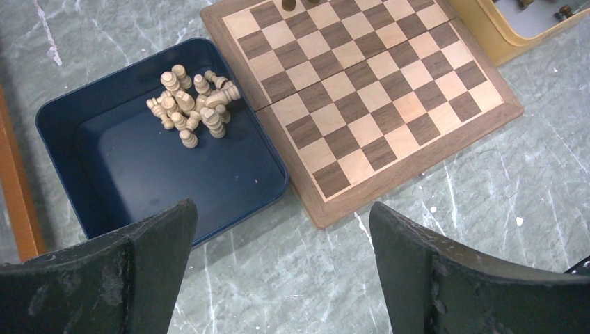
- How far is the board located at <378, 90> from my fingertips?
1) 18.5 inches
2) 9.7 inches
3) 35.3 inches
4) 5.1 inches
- 2
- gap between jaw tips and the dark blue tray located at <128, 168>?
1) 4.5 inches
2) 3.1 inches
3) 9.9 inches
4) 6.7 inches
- 3
